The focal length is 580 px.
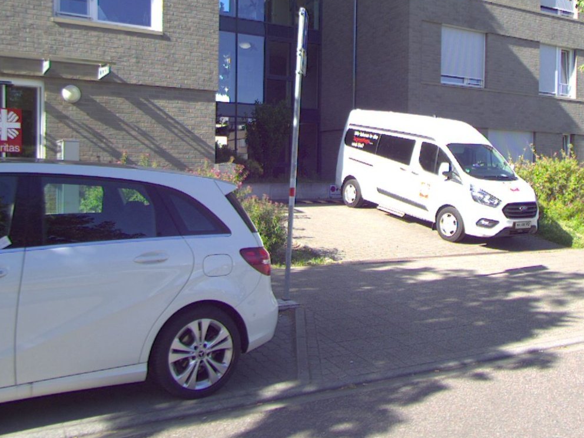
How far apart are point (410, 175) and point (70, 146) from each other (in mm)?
6841

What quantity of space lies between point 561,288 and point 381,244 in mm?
3397

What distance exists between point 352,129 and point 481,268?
619 centimetres

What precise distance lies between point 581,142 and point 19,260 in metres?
22.5

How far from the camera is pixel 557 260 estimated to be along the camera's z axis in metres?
9.83

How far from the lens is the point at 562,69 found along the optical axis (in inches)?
846

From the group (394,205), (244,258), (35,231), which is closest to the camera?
(35,231)

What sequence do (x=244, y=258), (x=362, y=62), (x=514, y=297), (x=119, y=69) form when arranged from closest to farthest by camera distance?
1. (x=244, y=258)
2. (x=514, y=297)
3. (x=119, y=69)
4. (x=362, y=62)

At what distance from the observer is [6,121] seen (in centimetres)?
1075

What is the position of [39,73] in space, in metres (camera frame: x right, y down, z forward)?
(-4.69, -2.60, 10.73)

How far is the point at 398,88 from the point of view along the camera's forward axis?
17.7 metres

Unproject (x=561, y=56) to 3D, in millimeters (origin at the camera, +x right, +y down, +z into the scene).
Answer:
(10241, -5900, 21471)

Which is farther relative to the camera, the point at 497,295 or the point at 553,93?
the point at 553,93

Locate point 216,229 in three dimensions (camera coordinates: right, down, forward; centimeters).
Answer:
(-53, 7, 415)

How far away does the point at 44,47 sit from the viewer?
1067 cm

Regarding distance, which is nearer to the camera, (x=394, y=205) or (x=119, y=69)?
(x=119, y=69)

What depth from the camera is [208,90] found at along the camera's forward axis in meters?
12.4

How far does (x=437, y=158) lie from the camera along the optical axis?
459 inches

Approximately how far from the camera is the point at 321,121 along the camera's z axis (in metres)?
21.6

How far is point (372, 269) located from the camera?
27.9ft

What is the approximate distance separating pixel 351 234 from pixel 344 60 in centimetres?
1060

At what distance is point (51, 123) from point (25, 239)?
8194mm

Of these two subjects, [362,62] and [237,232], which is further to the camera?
[362,62]
